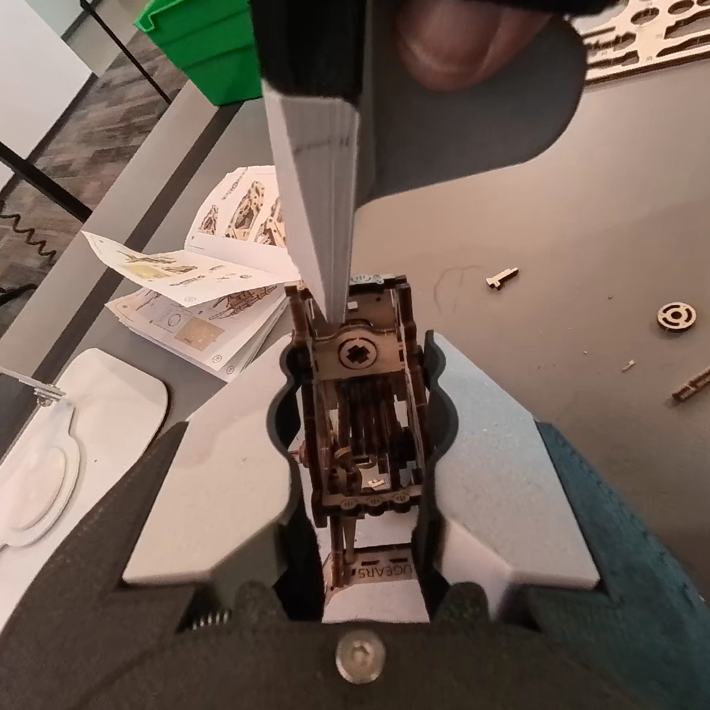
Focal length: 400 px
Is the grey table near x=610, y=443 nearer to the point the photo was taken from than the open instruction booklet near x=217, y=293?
Yep.
